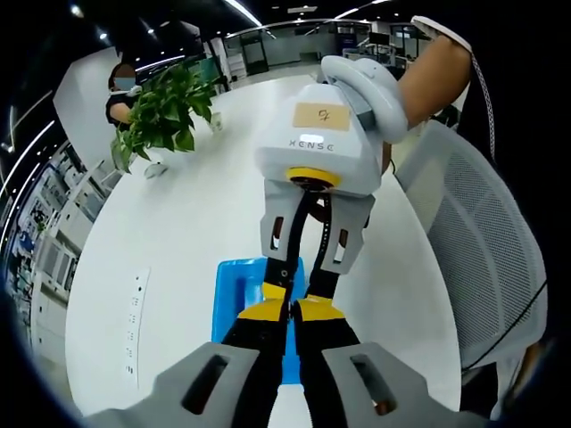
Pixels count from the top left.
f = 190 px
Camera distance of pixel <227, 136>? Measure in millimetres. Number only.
647
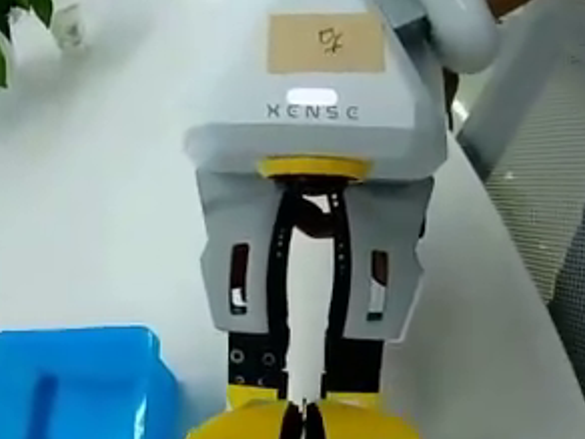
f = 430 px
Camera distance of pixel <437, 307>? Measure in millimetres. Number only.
248
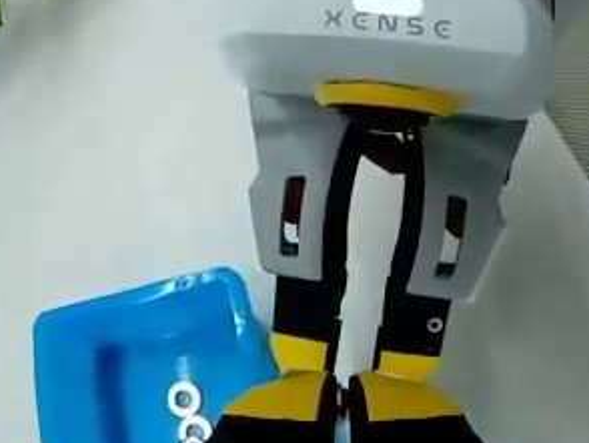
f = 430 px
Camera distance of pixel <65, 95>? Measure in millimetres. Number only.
374
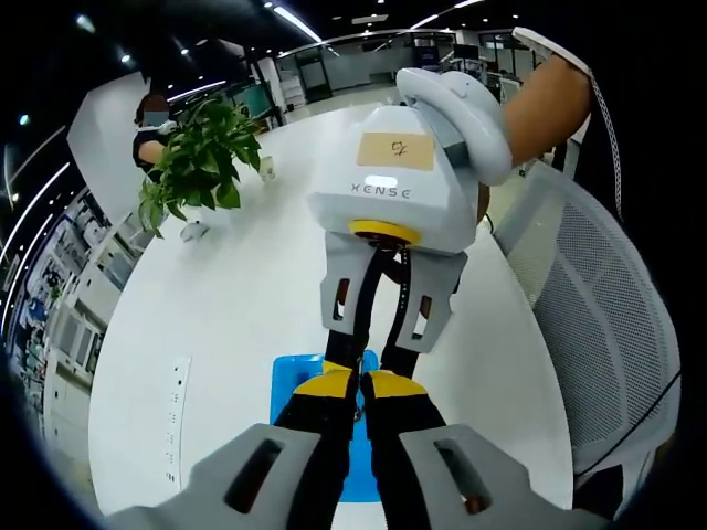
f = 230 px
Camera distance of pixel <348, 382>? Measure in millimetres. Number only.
101
